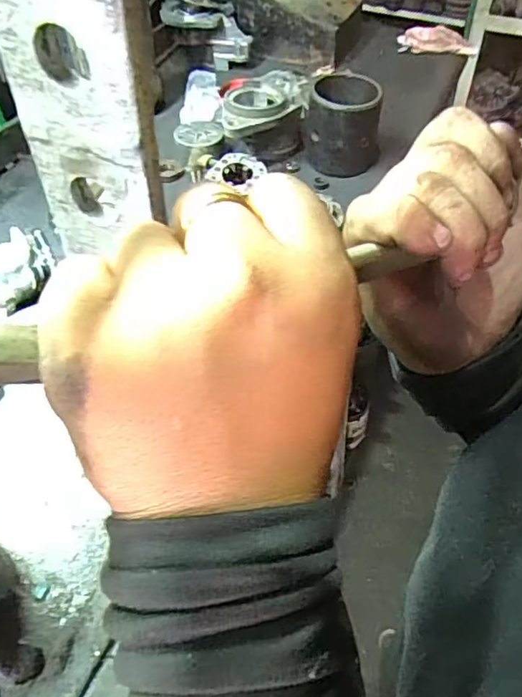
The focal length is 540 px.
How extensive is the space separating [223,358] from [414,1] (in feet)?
6.253

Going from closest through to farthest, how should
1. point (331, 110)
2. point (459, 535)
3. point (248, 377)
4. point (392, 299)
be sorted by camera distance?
point (248, 377)
point (392, 299)
point (459, 535)
point (331, 110)

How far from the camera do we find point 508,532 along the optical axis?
8.10 inches

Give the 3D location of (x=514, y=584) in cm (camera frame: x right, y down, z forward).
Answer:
(9.3, 8.7, 18.7)

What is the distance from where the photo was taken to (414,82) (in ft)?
3.314

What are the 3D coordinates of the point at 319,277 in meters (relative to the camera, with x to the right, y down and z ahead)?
(0.014, -0.017, 0.129)

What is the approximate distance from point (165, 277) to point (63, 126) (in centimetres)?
10.0

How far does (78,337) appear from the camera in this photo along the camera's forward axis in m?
0.125

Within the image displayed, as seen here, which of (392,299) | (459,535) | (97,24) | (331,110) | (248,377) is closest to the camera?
(248,377)

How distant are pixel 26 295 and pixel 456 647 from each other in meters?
0.590

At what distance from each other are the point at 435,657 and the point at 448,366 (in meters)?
0.119

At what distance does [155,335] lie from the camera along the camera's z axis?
12.0cm

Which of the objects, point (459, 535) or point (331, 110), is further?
point (331, 110)

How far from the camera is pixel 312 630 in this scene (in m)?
0.132

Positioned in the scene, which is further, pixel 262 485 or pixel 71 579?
pixel 71 579

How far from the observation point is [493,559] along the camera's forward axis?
0.667 feet

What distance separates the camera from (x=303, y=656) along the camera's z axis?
0.418 ft

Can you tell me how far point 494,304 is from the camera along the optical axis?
22.5 centimetres

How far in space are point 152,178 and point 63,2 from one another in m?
0.055

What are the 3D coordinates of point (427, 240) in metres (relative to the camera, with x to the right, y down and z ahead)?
(0.057, -0.037, 0.180)

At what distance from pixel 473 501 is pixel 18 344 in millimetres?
198

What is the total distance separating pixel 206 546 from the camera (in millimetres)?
132

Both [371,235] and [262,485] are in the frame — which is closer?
[262,485]
